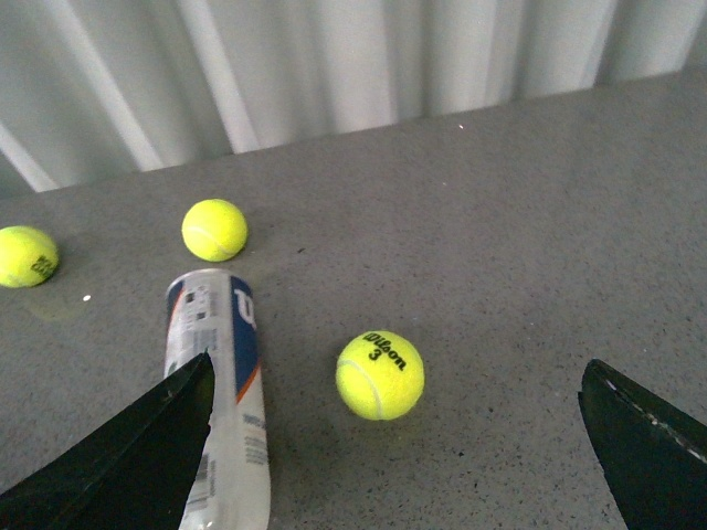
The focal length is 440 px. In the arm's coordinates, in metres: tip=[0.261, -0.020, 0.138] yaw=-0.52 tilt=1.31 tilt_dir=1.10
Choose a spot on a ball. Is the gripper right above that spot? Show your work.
Ball: pixel (379, 367)
Going straight down, the gripper lands: below the picture
Offset right in the picture ≈ -0.018 m
Offset up in the picture ≈ 0.115 m
Picture right, in the arm's axes = (cos(yaw), sin(yaw)) = (cos(-0.52), sin(-0.52)) = (0.868, -0.497)
Picture up, in the arm's axes = (-sin(yaw), cos(yaw)) = (0.497, 0.868)
Move = offset right × picture right + offset up × picture up = -0.018 × (0.868, -0.497) + 0.115 × (0.497, 0.868) = (0.042, 0.109) m
New position = tip + move = (0.261, -0.020) + (0.042, 0.109) = (0.303, 0.089) m
Length of the move = √(0.042² + 0.109²) = 0.117 m
Lined up (within 0.02 m)? 0.117 ≥ 0.02, so no
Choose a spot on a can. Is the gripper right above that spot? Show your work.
Can: pixel (210, 303)
Going straight down, the gripper lands: below the picture
Offset right in the picture ≈ -0.150 m
Offset up in the picture ≈ 0.174 m
Picture right, in the arm's axes = (cos(yaw), sin(yaw)) = (cos(-0.52), sin(-0.52)) = (0.868, -0.497)
Picture up, in the arm's axes = (-sin(yaw), cos(yaw)) = (0.497, 0.868)
Move = offset right × picture right + offset up × picture up = -0.150 × (0.868, -0.497) + 0.174 × (0.497, 0.868) = (-0.044, 0.226) m
New position = tip + move = (0.261, -0.020) + (-0.044, 0.226) = (0.217, 0.206) m
Length of the move = √((-0.044)² + 0.226²) = 0.230 m
Lined up (within 0.02 m)? 0.230 ≥ 0.02, so no
